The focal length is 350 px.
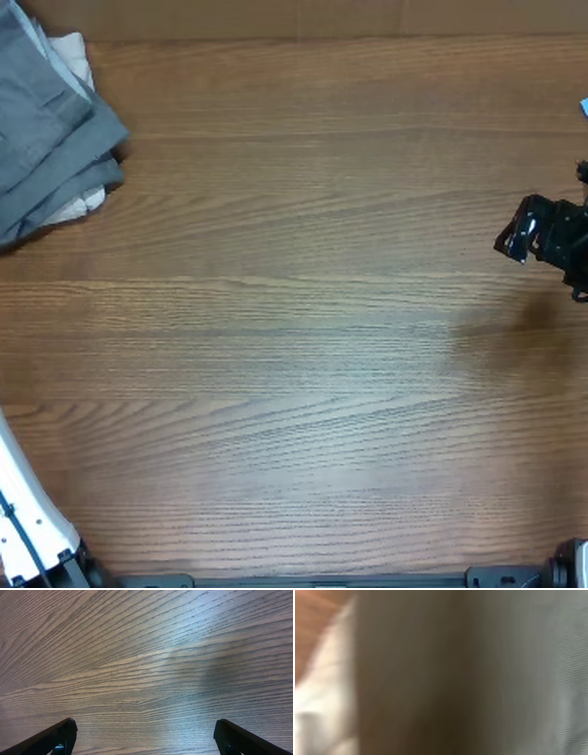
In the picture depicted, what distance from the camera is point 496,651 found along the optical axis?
0.538 ft

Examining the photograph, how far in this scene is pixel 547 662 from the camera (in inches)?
6.16

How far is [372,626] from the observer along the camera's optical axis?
0.583ft

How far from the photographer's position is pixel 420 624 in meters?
0.17

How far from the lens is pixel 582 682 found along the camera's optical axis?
6.08 inches

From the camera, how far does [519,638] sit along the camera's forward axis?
0.534 ft

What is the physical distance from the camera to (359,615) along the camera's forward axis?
0.18 metres

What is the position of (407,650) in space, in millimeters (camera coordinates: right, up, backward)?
(-15, 11, -173)

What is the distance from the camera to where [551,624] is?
0.16 meters

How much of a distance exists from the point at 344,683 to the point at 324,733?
0.077 ft

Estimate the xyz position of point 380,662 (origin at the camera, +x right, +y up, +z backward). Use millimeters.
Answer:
(-28, 5, -173)

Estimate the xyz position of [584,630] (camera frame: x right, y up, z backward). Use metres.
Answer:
(0.067, 0.020, -0.156)

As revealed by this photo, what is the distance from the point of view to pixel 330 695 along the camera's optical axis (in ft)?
0.57
